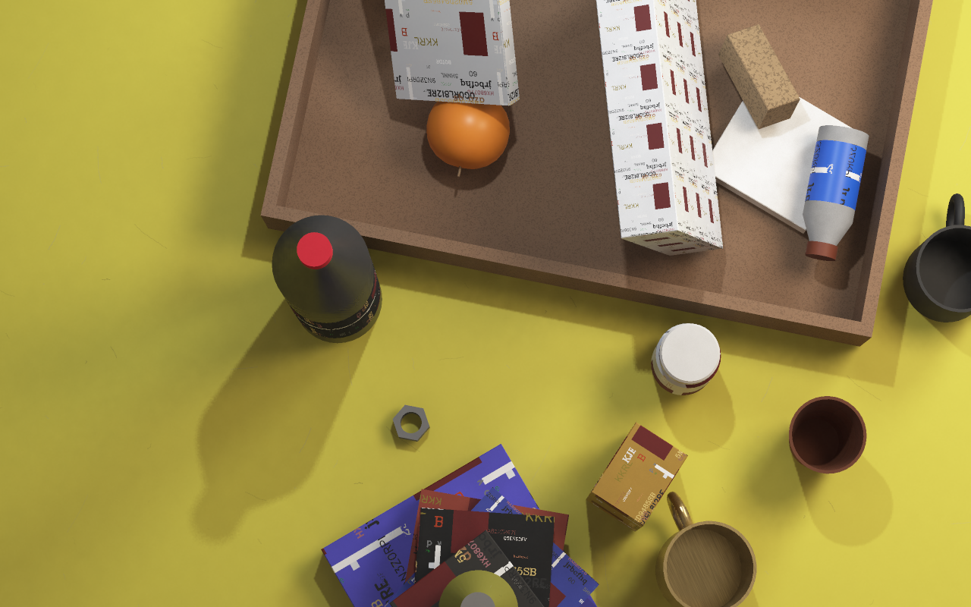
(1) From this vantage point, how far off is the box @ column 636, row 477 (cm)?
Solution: 220 cm
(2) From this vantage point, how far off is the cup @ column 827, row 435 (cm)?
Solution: 233 cm
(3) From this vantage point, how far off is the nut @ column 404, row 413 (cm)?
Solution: 232 cm
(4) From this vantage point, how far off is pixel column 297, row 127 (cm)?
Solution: 234 cm
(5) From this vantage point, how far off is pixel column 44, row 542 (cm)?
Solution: 232 cm
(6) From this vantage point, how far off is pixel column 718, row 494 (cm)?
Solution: 233 cm
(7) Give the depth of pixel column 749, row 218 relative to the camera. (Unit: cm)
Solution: 236 cm
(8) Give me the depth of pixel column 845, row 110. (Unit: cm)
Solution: 237 cm
